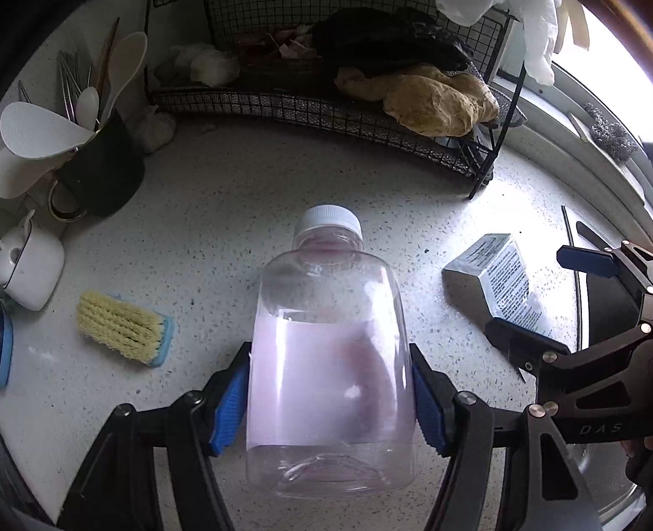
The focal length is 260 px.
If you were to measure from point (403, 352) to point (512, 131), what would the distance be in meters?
0.308

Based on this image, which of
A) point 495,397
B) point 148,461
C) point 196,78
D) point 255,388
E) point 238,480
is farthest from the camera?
point 196,78

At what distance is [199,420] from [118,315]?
122mm

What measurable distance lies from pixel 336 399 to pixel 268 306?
4.4 cm

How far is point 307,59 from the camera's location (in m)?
0.163

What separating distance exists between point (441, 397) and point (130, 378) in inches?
7.45

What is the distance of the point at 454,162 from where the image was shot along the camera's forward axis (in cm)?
18.6

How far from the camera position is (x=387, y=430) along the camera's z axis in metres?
0.075

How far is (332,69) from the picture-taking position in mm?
166

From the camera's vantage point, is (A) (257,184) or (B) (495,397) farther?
(A) (257,184)

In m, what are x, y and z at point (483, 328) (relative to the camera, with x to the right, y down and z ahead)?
(0.109, 0.042, 0.151)

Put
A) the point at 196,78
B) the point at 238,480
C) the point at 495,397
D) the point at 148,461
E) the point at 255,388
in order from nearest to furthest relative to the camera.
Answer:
the point at 148,461 < the point at 255,388 < the point at 238,480 < the point at 495,397 < the point at 196,78

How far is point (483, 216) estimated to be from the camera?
0.194 m

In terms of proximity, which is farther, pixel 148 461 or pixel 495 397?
pixel 495 397

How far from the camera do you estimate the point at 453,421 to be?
0.063 m

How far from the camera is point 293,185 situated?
19.9 cm

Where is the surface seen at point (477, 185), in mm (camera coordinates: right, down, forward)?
(128, -69, 186)

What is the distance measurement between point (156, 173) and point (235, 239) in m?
0.136

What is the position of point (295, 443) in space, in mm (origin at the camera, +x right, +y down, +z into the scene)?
(-11, 61, 74)

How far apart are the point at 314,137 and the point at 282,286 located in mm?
181

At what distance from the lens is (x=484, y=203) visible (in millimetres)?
201

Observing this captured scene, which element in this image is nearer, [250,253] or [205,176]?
[250,253]

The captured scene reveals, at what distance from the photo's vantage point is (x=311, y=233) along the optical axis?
0.131 meters
